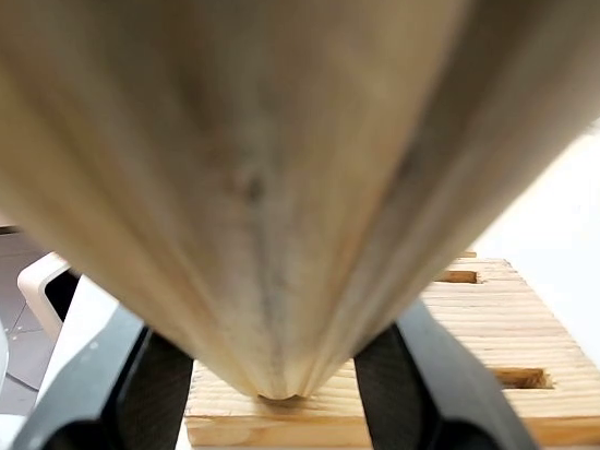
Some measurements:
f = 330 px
What's the range from the camera to the spot at (x=385, y=285) in metres?
about 0.06 metres
How far does the spot at (x=291, y=84) lie from the point of view of this shot in metres?
about 0.04 metres
Would you say the spot at (x=382, y=35) sits under 0.05 metres away from the camera?
yes
How much distance separates the camera from the spot at (x=170, y=239) in metres?
about 0.05 metres
how far away is the spot at (x=170, y=239) from the spot at (x=385, y=285)
Use metres.
about 0.04 metres
Please report the distance between the lens and the spot at (x=447, y=184). Use metres.
about 0.05 metres
